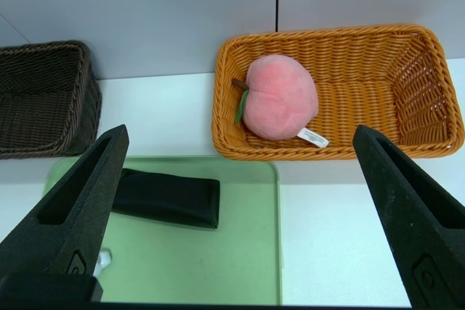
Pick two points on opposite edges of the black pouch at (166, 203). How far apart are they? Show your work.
Real span ≈ 6.6 cm
Edges: (164, 221), (170, 175)
Span in the image = √((170 - 164)² + (221 - 175)²) = 46 px
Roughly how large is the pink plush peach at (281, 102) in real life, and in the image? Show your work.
Real span ≈ 11.7 cm
Edges: (278, 139), (285, 55)
Span in the image = √((285 - 278)² + (139 - 55)²) = 84 px
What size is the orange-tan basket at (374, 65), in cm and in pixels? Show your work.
Real span ≈ 29.7 cm
Edges: (214, 95), (454, 90)
Span in the image = √((454 - 214)² + (95 - 90)²) = 240 px
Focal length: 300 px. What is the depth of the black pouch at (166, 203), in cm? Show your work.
Depth = focal length · real span / span in the image = 300 · 6.6 / 46 = 43.0 cm
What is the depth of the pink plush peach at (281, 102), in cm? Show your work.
Depth = focal length · real span / span in the image = 300 · 11.7 / 84 = 41.8 cm
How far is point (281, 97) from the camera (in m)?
0.38
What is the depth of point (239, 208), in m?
0.43
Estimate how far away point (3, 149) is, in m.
0.43
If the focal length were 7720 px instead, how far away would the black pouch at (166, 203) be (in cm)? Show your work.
Depth = focal length · real span / span in the image = 7720 · 6.6 / 46 = 1107.7 cm
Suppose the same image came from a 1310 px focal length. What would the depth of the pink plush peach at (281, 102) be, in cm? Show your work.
Depth = focal length · real span / span in the image = 1310 · 11.7 / 84 = 182.5 cm
